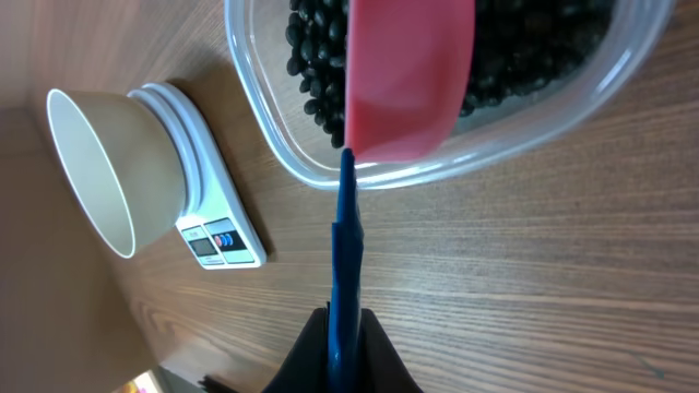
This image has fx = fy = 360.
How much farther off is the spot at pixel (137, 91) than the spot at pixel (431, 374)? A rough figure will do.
66 mm.
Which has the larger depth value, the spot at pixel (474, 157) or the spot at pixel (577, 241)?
The spot at pixel (577, 241).
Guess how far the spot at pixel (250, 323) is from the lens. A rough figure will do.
477 mm.
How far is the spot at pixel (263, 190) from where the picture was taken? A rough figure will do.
337 mm.
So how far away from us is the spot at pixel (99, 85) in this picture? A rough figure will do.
517 mm.
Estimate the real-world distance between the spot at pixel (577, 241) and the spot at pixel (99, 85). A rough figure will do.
616 mm.
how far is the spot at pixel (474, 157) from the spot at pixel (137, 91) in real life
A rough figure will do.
350 mm.
